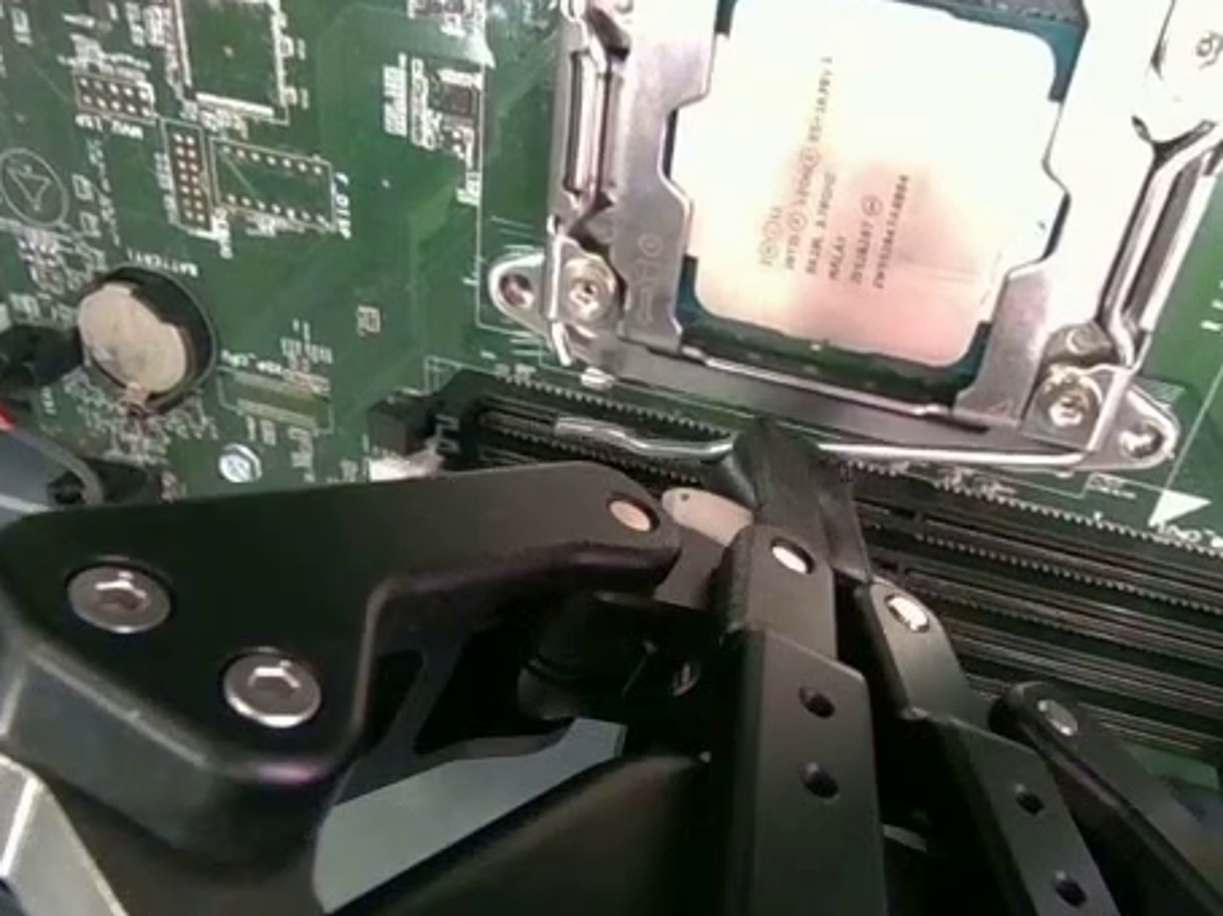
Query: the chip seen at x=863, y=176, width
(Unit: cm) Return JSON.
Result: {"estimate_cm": 4.9}
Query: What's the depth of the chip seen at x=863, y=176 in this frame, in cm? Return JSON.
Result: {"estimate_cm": 13.5}
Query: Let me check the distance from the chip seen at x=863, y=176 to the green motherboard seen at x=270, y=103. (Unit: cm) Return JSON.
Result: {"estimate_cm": 8.9}
